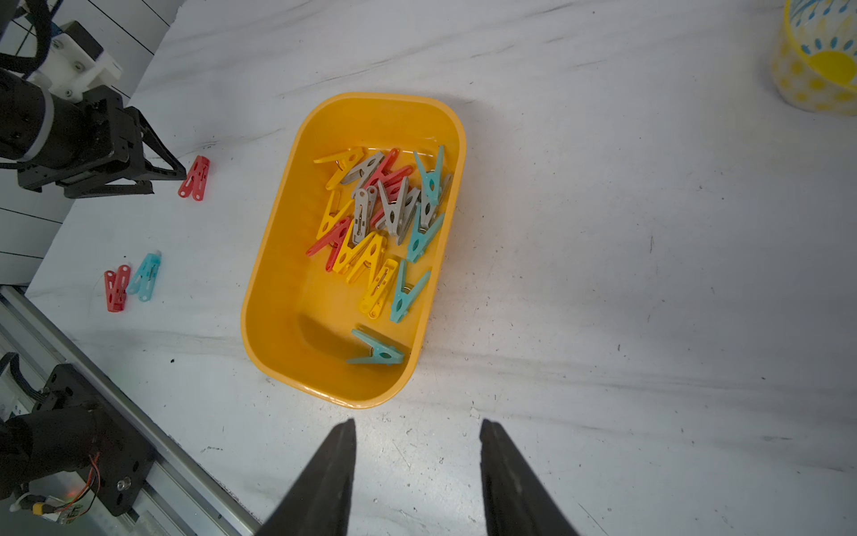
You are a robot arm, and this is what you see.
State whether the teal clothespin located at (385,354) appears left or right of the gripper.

left

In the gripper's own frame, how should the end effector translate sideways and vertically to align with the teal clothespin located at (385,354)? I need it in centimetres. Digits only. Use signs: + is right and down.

-3.4, 10.6

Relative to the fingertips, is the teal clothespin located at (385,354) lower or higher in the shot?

higher

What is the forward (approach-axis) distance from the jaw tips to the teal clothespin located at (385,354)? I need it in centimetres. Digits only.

15.6

